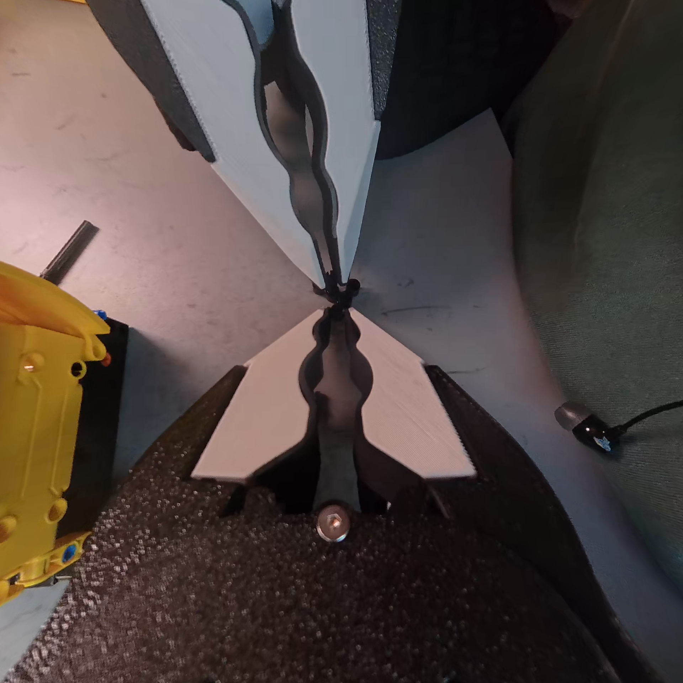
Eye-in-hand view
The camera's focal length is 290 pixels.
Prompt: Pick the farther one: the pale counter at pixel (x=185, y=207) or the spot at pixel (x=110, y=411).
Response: the pale counter at pixel (x=185, y=207)

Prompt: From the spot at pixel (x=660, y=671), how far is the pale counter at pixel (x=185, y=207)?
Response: 31.8 cm

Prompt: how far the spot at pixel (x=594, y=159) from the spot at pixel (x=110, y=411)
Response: 25.0 cm

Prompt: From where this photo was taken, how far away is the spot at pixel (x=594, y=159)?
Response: 13.0 cm

